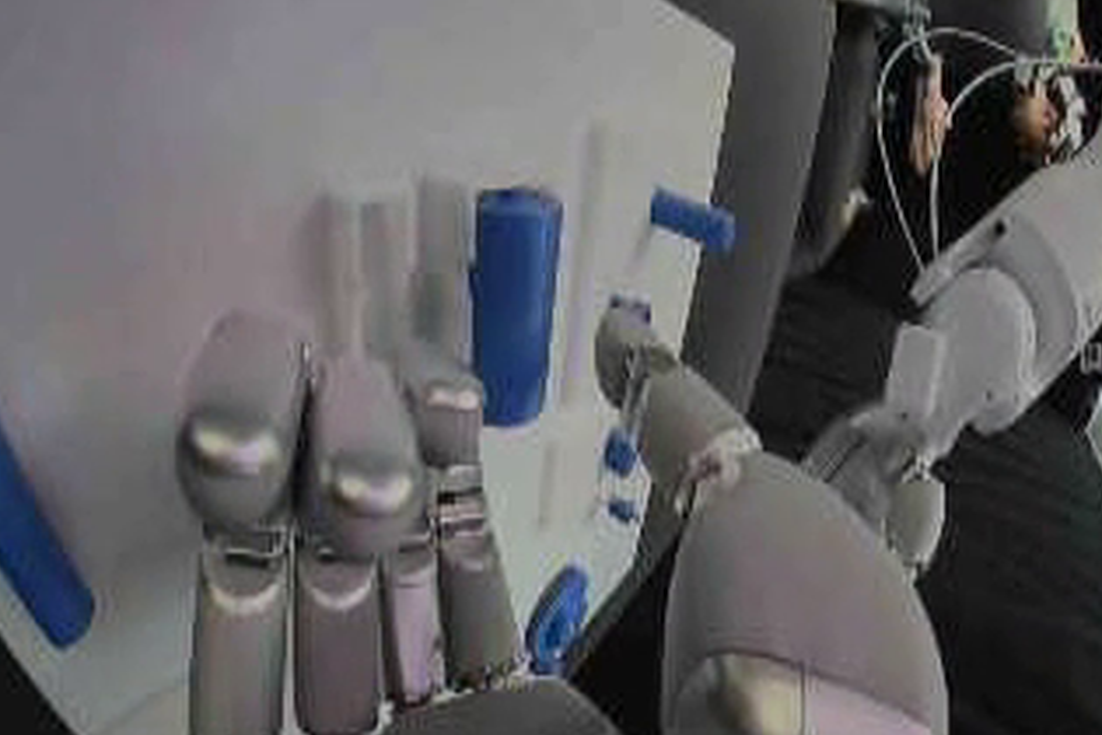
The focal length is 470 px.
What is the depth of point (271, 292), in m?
0.11
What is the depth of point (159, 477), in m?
0.10
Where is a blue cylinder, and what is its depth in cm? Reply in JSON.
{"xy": [516, 299], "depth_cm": 13.7}
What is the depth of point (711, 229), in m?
0.20
